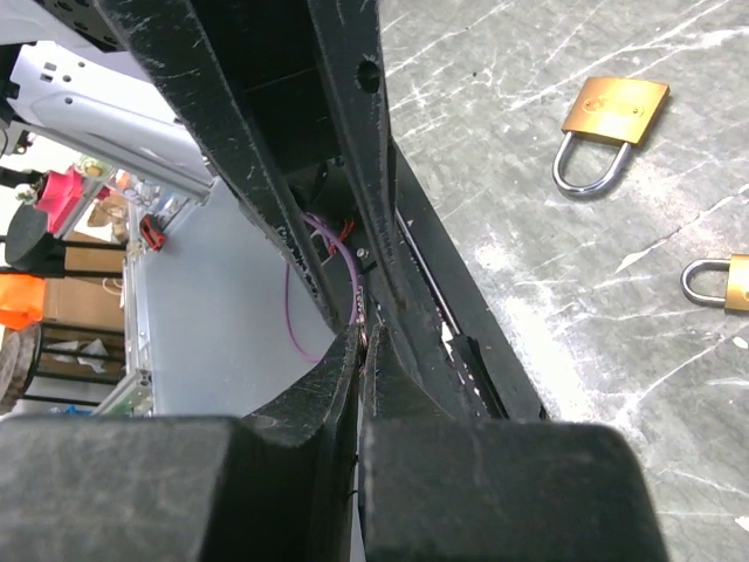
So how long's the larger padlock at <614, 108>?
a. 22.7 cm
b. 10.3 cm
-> b
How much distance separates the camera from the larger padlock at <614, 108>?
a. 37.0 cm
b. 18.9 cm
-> a
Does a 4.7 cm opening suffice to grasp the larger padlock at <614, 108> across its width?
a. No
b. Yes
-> a
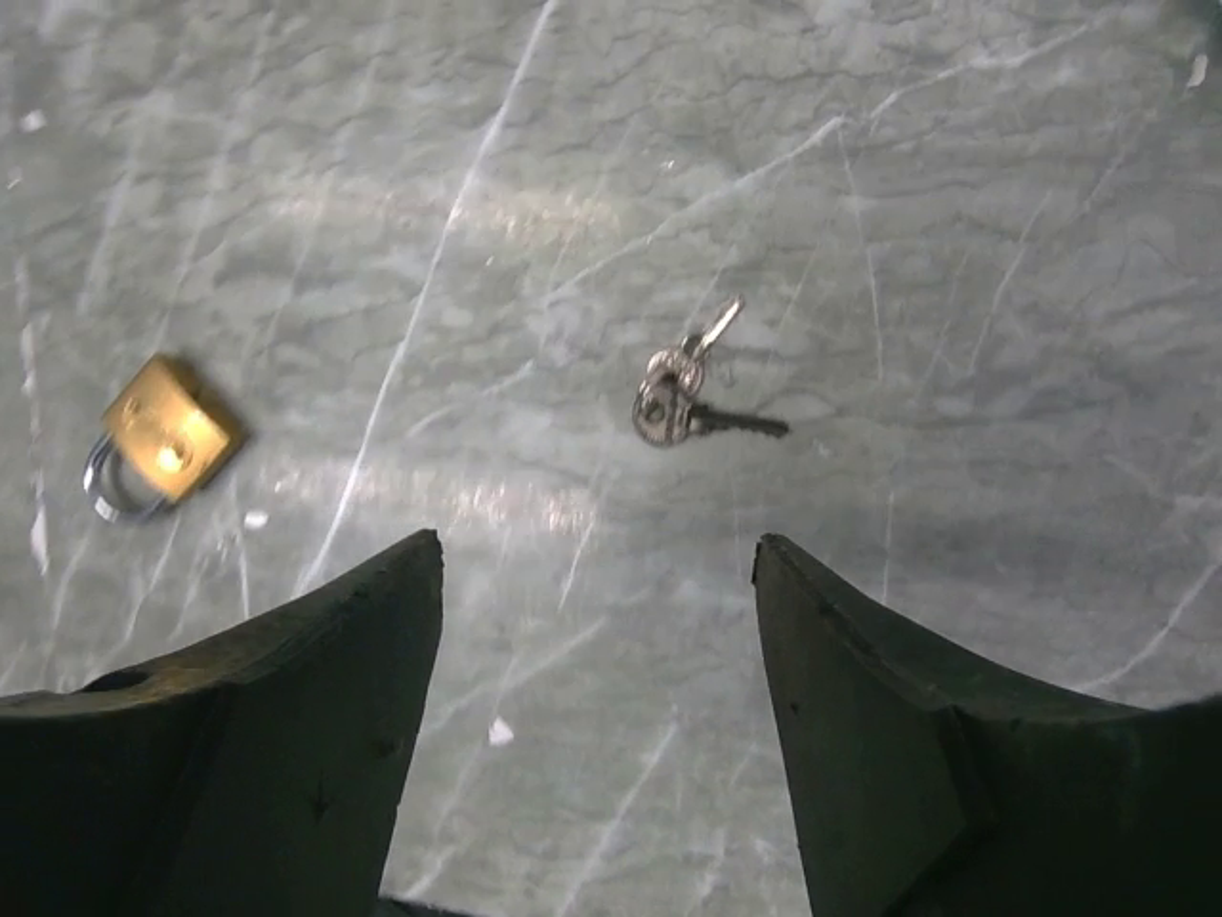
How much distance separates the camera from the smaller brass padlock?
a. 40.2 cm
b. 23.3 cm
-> b
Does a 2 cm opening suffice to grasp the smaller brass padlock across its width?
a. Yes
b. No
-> b
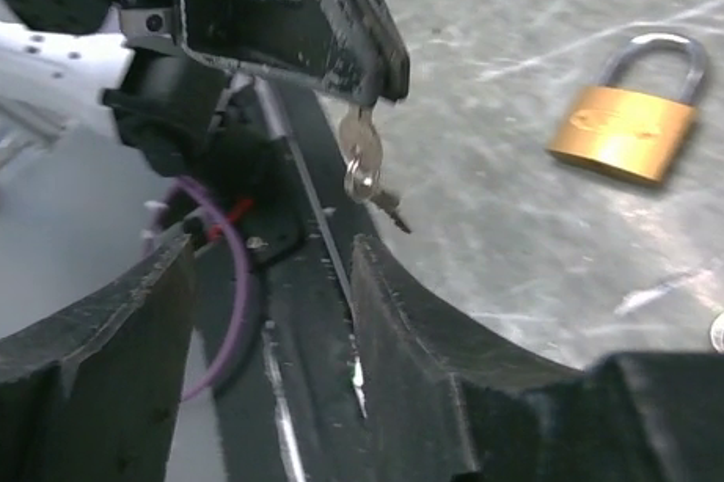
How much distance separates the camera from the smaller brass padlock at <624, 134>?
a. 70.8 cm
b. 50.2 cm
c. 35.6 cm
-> c
